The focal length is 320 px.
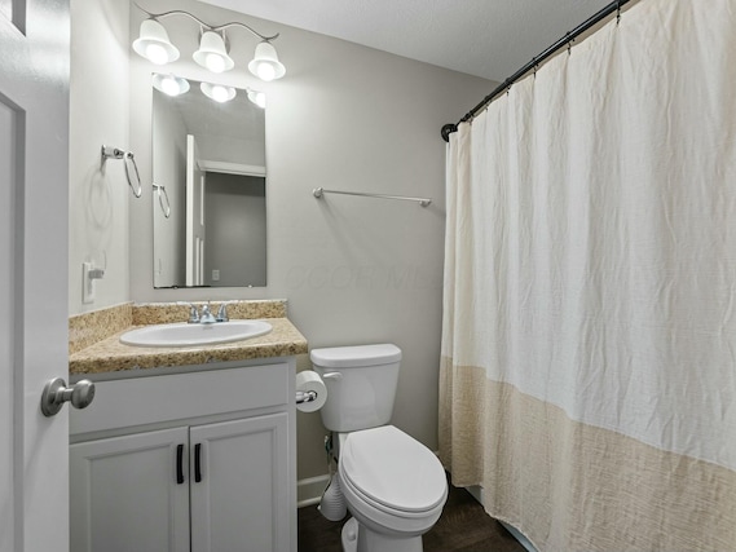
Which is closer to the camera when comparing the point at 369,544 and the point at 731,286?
the point at 731,286

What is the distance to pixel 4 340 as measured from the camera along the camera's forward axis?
0.45 metres

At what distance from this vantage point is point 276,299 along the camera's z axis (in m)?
1.56

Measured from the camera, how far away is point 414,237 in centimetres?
182

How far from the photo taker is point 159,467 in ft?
3.04

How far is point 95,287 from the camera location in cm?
107

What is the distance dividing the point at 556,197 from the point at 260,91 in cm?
139

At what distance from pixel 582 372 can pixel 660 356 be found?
0.73 ft

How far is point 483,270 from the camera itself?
1524mm

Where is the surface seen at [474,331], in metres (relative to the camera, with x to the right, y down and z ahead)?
(0.53, 0.28, 1.60)

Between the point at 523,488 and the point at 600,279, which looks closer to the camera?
the point at 600,279

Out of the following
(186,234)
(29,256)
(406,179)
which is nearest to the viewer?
(29,256)

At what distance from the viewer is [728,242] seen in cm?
75

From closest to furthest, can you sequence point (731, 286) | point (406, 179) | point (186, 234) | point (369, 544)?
point (731, 286) < point (369, 544) < point (186, 234) < point (406, 179)

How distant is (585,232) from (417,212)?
926 millimetres

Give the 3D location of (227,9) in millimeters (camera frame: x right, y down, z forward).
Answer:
(-646, -1220, 1469)

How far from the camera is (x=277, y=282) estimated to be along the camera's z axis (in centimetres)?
157

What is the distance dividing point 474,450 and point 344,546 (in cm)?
73

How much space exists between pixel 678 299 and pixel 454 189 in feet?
3.55

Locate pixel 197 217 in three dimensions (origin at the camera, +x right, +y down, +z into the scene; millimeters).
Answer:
(-791, -270, 1486)

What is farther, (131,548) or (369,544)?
(369,544)

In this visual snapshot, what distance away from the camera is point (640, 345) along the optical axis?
2.95ft

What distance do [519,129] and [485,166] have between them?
24cm
